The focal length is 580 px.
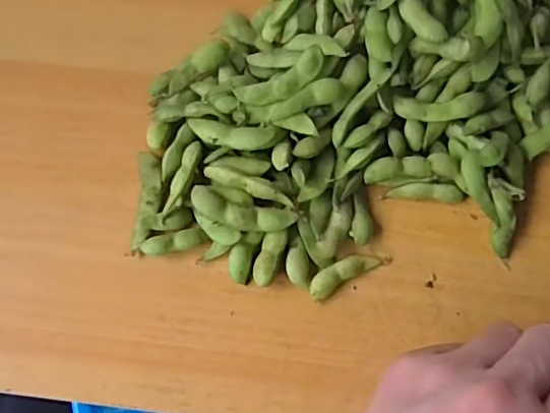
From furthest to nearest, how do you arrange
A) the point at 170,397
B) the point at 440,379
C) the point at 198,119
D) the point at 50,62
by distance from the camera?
the point at 50,62 → the point at 198,119 → the point at 170,397 → the point at 440,379

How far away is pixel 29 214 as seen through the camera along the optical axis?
0.299 m

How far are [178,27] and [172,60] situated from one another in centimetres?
2.3

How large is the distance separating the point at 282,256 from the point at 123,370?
9.2 centimetres

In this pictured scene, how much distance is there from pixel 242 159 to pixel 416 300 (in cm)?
11.1

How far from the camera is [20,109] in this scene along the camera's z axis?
12.58 inches

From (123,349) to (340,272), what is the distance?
11.0 centimetres

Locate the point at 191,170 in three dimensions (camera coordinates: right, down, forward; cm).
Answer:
(-4.2, -1.8, 29.2)

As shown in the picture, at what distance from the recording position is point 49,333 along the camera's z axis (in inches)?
11.08

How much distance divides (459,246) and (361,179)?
6.0 cm

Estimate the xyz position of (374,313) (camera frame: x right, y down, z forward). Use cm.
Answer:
(4.8, 5.2, 28.1)

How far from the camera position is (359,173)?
288 millimetres

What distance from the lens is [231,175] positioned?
28.3 cm

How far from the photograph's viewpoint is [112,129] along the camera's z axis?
1.032 feet

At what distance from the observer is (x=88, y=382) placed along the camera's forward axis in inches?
10.72

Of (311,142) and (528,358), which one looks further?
(311,142)

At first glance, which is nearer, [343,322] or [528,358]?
[528,358]

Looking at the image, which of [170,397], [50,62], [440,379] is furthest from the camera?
[50,62]

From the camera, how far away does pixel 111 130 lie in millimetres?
314

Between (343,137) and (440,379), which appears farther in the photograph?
(343,137)

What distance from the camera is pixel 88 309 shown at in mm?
285

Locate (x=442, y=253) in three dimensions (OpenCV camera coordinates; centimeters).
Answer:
(8.4, 2.4, 29.1)

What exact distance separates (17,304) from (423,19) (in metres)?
0.242
